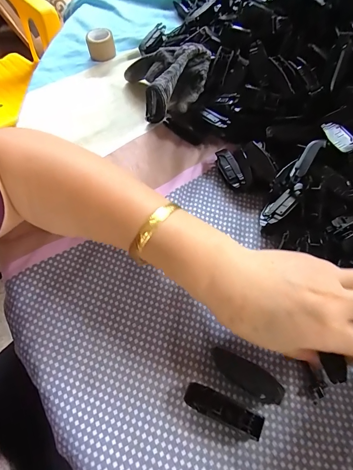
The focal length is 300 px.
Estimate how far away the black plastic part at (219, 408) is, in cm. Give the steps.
Edge pixels: (185, 390), (262, 429)
Real span ≈ 6.0 cm
Span in the image = √((262 - 185)² + (429 - 390)²) = 86 px
Distance from the camera = focal length · real span / span in the image = 300 · 6.0 / 86 = 20.9 cm
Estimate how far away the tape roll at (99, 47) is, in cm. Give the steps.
Edge pixels: (100, 28), (100, 62)
Real span ≈ 4.5 cm
Span in the image = 62 - 28 = 34 px
Distance from the camera = focal length · real span / span in the image = 300 · 4.5 / 34 = 39.7 cm
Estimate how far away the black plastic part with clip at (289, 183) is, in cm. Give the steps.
Edge pixels: (310, 142), (270, 224)
Real span ≈ 8.3 cm
Span in the image = √((310 - 270)² + (224 - 142)²) = 91 px
Distance from the camera = focal length · real span / span in the image = 300 · 8.3 / 91 = 27.4 cm
